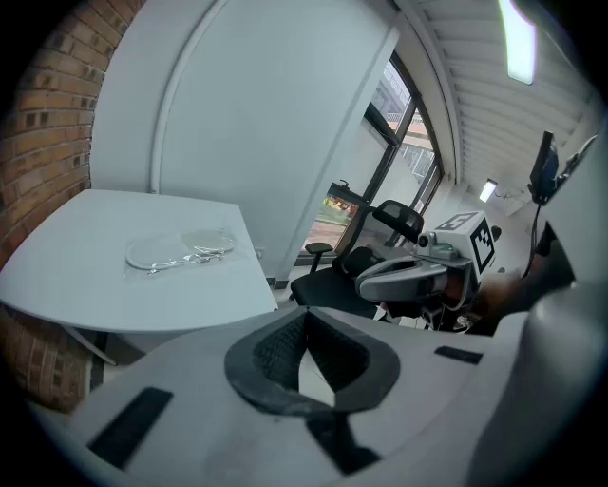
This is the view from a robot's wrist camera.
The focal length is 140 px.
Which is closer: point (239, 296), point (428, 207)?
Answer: point (239, 296)
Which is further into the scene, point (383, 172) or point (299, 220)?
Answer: point (383, 172)
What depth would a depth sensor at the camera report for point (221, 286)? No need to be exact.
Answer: approximately 289 mm
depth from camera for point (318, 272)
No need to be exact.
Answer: approximately 1055 mm
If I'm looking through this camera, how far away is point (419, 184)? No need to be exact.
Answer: approximately 2498 mm
